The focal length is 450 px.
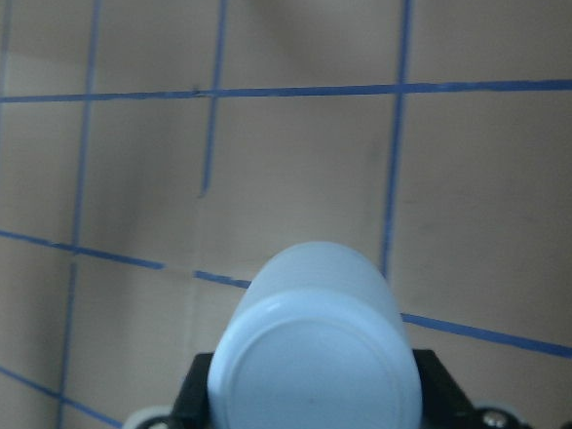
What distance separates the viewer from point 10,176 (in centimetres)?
81.7

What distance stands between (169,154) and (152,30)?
0.618ft

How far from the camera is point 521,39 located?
42.3 cm

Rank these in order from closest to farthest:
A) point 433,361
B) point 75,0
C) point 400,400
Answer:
point 400,400, point 433,361, point 75,0

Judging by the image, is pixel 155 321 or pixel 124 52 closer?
pixel 155 321

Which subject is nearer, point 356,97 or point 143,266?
point 356,97

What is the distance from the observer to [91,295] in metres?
0.705

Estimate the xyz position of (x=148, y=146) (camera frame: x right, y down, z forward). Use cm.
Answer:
(-20.1, -9.9, 65.6)

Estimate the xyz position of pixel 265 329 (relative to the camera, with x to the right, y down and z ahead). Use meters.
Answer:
(-0.005, 0.030, 0.120)

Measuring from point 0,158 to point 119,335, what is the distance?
433 mm

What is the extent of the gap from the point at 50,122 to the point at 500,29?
0.695 m

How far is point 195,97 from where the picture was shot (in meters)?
0.615

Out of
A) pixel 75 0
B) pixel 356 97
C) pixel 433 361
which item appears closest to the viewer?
pixel 433 361

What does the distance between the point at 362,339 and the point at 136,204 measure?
0.599 metres

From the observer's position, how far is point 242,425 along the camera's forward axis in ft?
0.392

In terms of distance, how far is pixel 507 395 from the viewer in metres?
0.425

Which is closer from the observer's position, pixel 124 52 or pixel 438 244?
pixel 438 244

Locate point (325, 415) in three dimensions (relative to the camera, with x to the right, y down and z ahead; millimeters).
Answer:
(10, 53, 119)

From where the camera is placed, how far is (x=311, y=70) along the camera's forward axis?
531 millimetres

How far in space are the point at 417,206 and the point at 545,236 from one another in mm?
119

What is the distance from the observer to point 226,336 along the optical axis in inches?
4.90

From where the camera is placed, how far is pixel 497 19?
1.420 feet

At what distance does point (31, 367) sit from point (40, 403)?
2.48 inches
